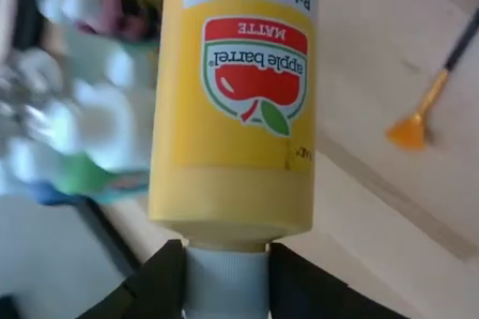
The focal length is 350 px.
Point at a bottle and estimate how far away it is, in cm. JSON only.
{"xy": [230, 188], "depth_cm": 8.5}
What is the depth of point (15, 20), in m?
0.519
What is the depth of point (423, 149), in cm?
21.2
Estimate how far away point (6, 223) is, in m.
2.830
